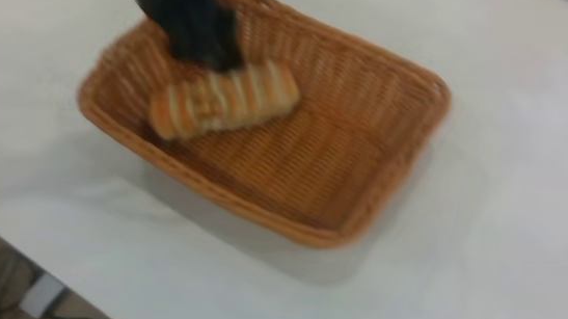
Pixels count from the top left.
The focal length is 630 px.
**I'm curious how long the bread is. Reply in plain English.**
14.8 centimetres.

**the bread how wide
Reply in plain English.**
My estimate is 5.5 centimetres.

**Camera distance of the bread? Reply in plain English.**
The depth is 59.4 centimetres.

